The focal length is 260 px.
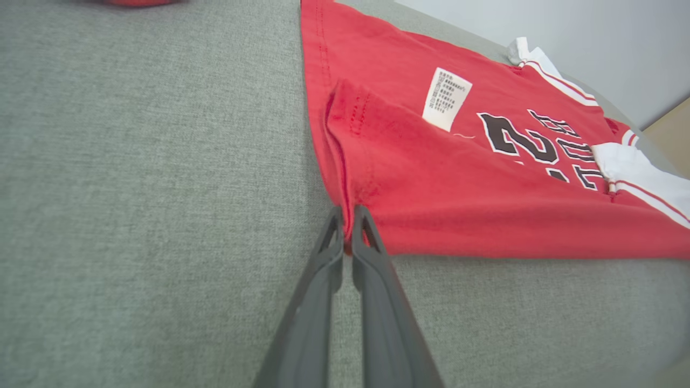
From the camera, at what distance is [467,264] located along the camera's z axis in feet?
0.476

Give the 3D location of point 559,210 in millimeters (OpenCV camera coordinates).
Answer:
(136, 3, 163)

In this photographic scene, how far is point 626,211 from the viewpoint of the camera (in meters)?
0.186

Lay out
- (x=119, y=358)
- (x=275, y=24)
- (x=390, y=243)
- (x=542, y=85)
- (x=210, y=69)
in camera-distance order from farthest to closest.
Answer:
(x=542, y=85)
(x=275, y=24)
(x=210, y=69)
(x=390, y=243)
(x=119, y=358)

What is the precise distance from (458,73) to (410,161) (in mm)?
154

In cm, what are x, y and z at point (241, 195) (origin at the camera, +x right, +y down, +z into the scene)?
(-4.8, -0.5, 11.7)

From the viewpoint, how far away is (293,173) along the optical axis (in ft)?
0.430

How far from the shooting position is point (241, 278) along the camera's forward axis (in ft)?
0.337

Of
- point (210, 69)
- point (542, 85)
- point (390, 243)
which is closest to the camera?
point (390, 243)

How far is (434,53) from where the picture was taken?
24.7cm

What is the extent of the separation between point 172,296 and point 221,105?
0.313ft

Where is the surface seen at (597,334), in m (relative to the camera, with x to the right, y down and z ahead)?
(0.161, 0.083, 0.159)

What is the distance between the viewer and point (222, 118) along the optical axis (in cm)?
13.1

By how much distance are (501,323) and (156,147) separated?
19.2 cm

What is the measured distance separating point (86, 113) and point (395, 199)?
0.147 metres

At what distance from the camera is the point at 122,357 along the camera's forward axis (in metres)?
0.080

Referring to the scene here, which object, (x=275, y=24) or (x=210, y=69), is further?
(x=275, y=24)

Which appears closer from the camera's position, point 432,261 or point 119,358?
point 119,358

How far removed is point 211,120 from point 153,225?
5.8cm

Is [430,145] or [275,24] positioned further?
[275,24]

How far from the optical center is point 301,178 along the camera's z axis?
0.432 feet

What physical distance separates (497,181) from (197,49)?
0.201 metres

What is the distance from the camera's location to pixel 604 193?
219 mm
